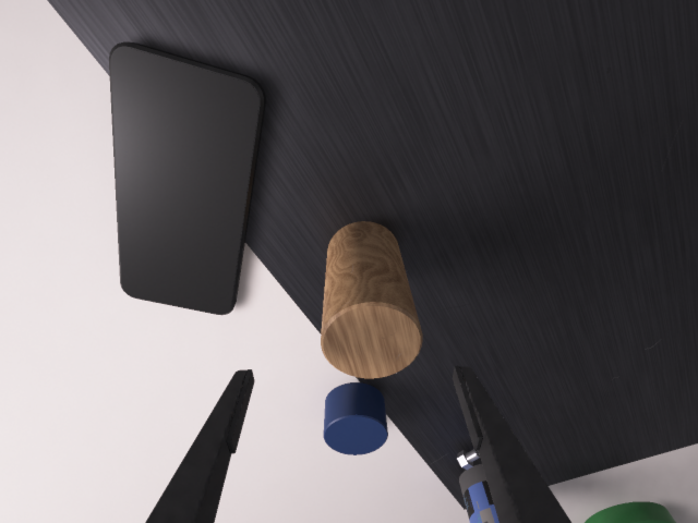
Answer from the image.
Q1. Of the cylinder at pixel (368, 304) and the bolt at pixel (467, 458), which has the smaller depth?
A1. The cylinder

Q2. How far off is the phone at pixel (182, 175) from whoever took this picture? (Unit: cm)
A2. 18.9 centimetres

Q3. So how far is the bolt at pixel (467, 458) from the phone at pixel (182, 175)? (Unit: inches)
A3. 12.5 inches

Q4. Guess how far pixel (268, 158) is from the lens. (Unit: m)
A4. 0.194 metres

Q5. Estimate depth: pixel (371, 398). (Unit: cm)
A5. 27.2 centimetres

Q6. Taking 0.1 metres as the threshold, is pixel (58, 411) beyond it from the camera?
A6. Yes

